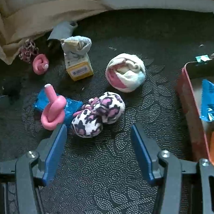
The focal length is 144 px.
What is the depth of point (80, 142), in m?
0.229
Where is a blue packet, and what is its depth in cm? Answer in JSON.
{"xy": [212, 104], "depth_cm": 13.7}
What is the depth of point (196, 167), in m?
0.065
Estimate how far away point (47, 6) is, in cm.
37.9
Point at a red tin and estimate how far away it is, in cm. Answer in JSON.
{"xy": [185, 93], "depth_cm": 18.8}
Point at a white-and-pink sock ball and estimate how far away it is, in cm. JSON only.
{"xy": [125, 75], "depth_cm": 22.9}
